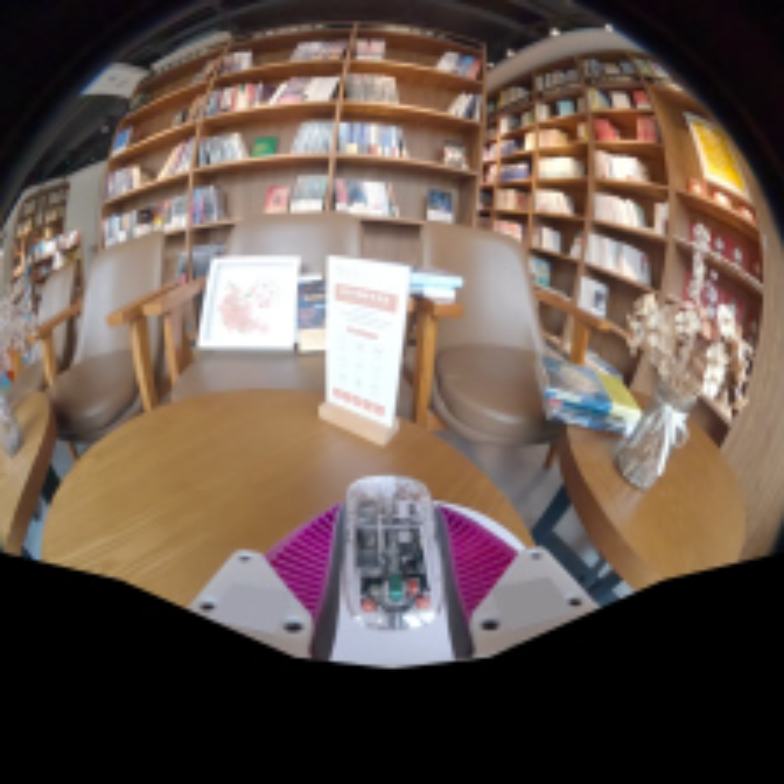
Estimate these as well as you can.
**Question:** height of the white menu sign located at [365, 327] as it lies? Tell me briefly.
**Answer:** It's 21.0 cm tall.

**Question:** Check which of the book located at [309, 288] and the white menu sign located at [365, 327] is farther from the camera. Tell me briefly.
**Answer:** the book

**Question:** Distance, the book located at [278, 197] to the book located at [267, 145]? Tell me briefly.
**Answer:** Around 40.5 cm, point to point.

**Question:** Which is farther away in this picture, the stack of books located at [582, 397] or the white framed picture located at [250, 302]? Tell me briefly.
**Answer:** The white framed picture is further.

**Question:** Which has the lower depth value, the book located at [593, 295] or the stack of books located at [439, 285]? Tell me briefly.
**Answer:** That's the stack of books.

